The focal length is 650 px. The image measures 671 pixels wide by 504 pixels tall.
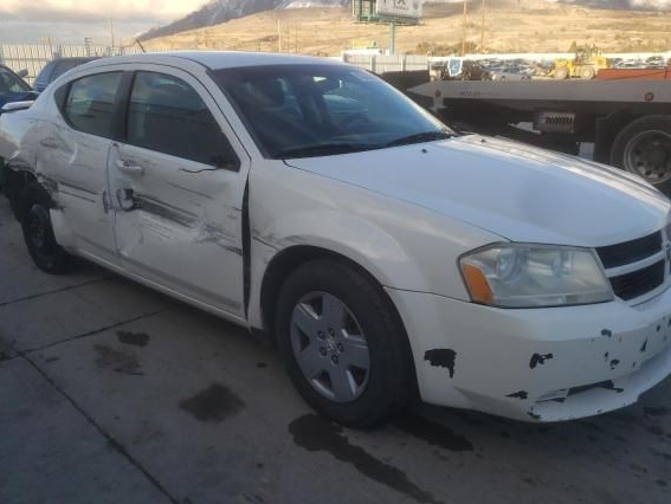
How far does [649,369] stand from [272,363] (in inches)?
72.2

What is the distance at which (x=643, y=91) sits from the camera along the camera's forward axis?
22.9ft

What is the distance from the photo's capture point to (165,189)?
10.9 feet

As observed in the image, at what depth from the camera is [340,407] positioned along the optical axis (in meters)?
2.79

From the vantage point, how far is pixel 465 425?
289 centimetres

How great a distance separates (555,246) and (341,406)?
44.3 inches

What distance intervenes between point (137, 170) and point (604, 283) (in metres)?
2.36

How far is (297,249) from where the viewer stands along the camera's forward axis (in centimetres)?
276

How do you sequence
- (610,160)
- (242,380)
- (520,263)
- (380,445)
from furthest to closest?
(610,160) → (242,380) → (380,445) → (520,263)

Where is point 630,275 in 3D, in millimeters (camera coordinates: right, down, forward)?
(1136, 89, 2472)

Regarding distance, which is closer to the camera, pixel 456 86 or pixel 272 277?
pixel 272 277

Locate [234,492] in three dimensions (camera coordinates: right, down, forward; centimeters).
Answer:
(-38, 91, 246)

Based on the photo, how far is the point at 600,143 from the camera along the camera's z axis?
301 inches

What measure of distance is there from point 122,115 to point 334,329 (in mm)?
1886

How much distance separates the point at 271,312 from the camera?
3012 mm

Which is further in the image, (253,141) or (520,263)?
(253,141)

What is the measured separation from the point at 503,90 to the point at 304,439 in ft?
21.0

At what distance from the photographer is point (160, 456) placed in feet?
8.81

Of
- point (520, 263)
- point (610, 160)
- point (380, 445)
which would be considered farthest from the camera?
point (610, 160)

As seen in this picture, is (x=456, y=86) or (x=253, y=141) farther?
(x=456, y=86)

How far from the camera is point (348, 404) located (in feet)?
9.01

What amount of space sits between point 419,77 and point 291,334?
7942 millimetres

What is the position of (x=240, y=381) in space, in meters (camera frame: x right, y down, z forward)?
(-0.48, 0.65, 3.29)
